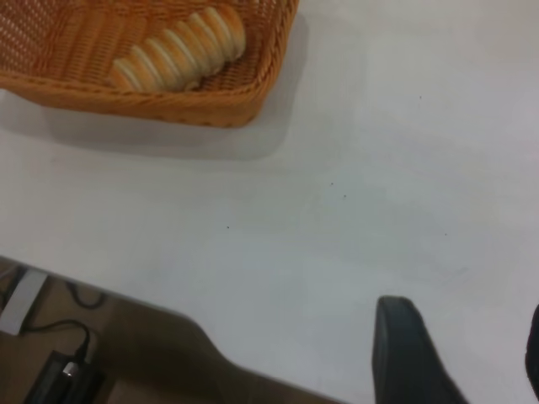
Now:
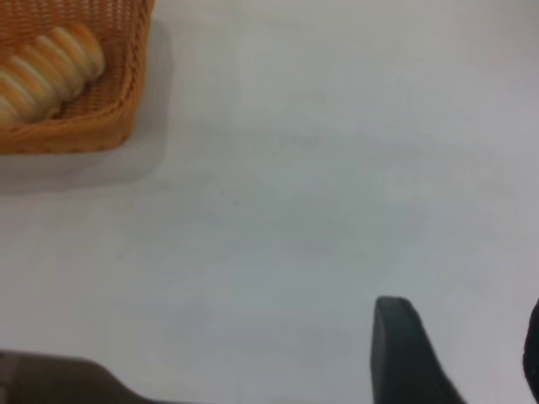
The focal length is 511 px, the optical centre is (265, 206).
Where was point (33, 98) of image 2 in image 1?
[178, 70]
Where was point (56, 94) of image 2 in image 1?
[198, 69]
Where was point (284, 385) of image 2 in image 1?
[365, 385]
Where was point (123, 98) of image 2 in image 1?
[260, 79]
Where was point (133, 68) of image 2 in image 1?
[273, 53]
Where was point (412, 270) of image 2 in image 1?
[520, 300]
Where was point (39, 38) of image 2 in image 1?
[191, 16]
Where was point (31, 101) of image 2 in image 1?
[176, 72]
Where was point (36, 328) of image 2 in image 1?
[145, 279]
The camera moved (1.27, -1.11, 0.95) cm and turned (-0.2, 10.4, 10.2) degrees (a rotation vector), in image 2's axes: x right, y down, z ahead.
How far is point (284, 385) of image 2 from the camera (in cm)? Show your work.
In image 1: (365, 385)
Lens distortion: small
Without the rotation = (365, 385) rotated by (0.2, -10.4, -10.2) degrees = (300, 367)
Disparity in y = 367 - 385 = -18 px
Pixels from centre = 367 - 206 = 161 px
Depth = (focal length * move down - pixels from centre * move ahead) / disparity = (511 * (-1.11) - 161 * 0.95) / (-18) = (-567.21 - 152.95) / (-18) = -720.16 / (-18) = 40.0 cm
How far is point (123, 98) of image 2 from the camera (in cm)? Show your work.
In image 1: (260, 79)
Lens distortion: small
Without the rotation = (260, 79) rotated by (0.2, -10.4, -10.2) degrees = (143, 86)
Disparity in x = 143 - 123 = 20 px
Pixels from centre = 143 - 265 = -122 px
Depth = (focal length * move right - pixels from centre * move ahead) / disparity = (511 * 1.27 - (-122) * 0.95) / 20 = (648.97 - (-115.9)) / 20 = 764.87 / 20 = 38.2 cm
